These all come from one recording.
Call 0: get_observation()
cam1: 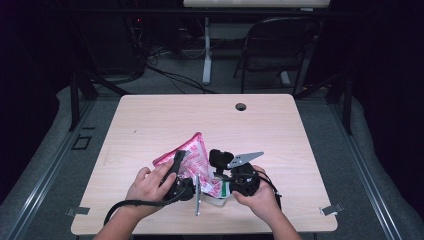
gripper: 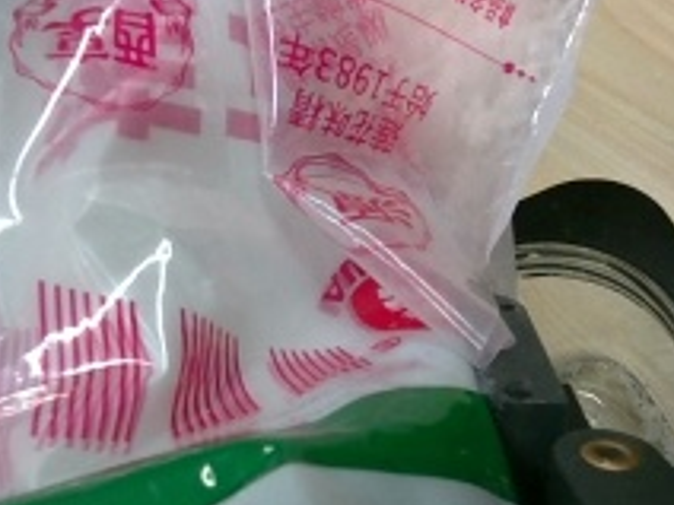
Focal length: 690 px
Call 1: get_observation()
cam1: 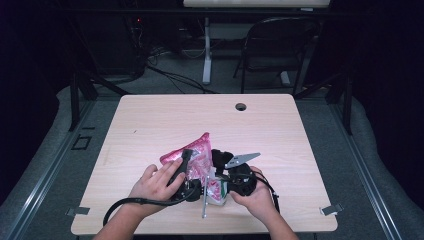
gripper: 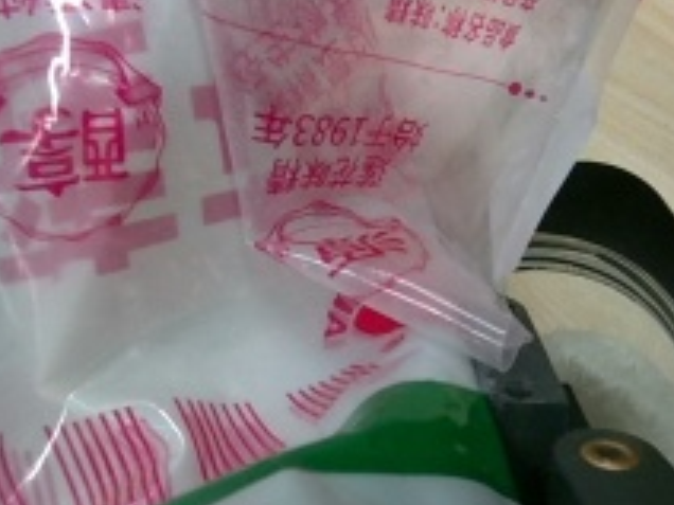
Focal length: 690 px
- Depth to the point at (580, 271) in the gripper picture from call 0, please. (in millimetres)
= 134
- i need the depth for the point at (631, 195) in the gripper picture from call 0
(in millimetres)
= 133
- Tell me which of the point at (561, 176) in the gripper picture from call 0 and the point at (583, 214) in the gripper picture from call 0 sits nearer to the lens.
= point at (583, 214) in the gripper picture from call 0
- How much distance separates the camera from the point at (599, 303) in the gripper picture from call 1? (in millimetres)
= 114
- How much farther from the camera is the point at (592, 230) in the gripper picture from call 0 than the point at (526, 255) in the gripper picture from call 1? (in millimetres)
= 21
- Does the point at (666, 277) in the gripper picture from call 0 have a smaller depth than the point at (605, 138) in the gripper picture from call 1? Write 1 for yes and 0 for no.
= 1
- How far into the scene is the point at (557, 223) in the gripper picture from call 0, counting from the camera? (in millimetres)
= 136
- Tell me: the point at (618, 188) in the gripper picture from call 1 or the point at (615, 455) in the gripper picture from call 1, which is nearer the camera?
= point at (615, 455) in the gripper picture from call 1
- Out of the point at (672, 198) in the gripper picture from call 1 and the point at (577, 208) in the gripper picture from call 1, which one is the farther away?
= point at (672, 198) in the gripper picture from call 1
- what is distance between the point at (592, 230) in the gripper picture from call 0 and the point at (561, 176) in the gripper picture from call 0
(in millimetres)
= 115
